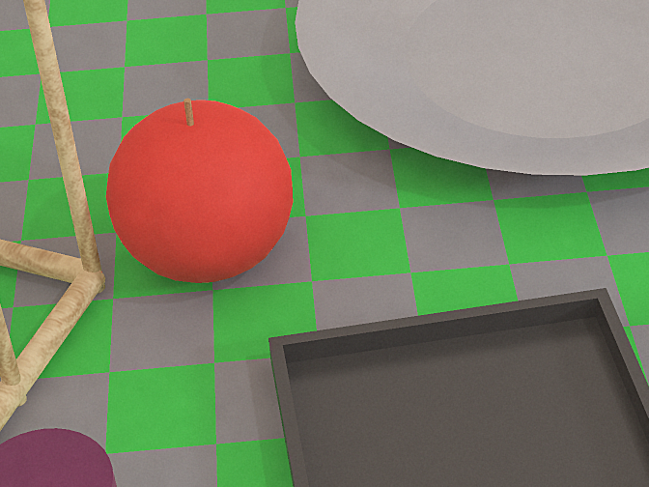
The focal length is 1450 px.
What is the depth value of the spot at pixel column 633, row 425, in m? Answer in a sentence.
That's 0.472 m.
From the camera, how far is the spot at pixel column 131, row 116, in m? Answer in a sentence.
The depth is 0.614 m.
what's the gap in depth from the spot at pixel column 534, row 472 to the spot at pixel column 101, row 157
I need it in m. Tell me briefly.
Estimated 0.134 m.
Depth to the spot at pixel column 162, row 316, please. I need it in m. Tell me briefly.
About 0.525 m.
Camera distance of the spot at pixel column 85, row 405, in m? Tell me briefly.
About 0.495 m.
